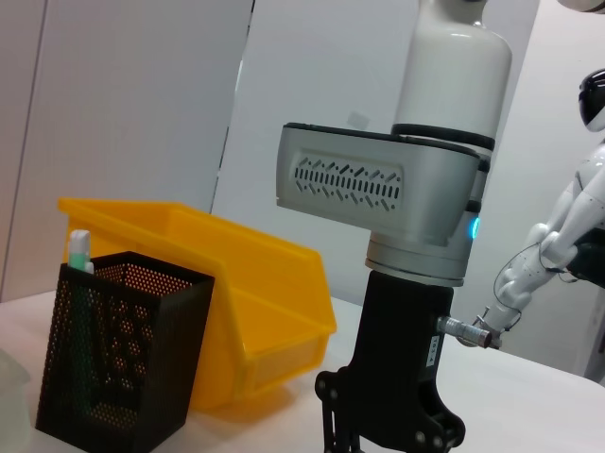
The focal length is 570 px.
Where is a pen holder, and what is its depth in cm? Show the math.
Pixel: (129, 321)
Edges: (49, 340), (195, 368)
Span in pixels = sqrt((195 - 49)**2 + (368 - 340)**2) = 149 px
Actual span ~ 9.5 cm
Depth = focal length * actual span / span in pixels = 570 * 9.5 / 149 = 36.3 cm
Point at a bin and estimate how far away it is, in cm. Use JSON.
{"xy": [271, 323], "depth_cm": 52.3}
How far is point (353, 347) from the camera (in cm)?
64.5
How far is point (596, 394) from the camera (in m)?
0.68
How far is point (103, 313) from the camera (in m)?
0.34
